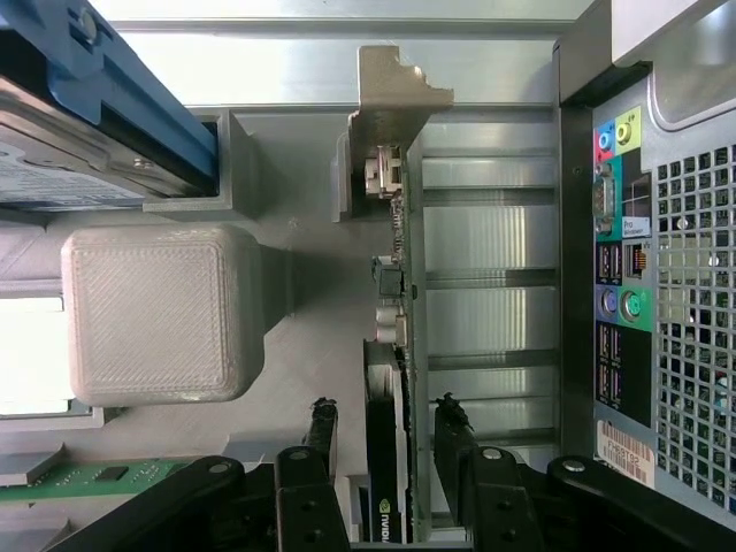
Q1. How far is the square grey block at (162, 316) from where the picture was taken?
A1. 68 mm

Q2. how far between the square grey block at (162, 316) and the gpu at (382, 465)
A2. 93 mm

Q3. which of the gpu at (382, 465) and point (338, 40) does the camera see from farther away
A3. point (338, 40)

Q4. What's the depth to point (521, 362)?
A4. 222 mm

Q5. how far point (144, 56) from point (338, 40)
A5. 91 mm

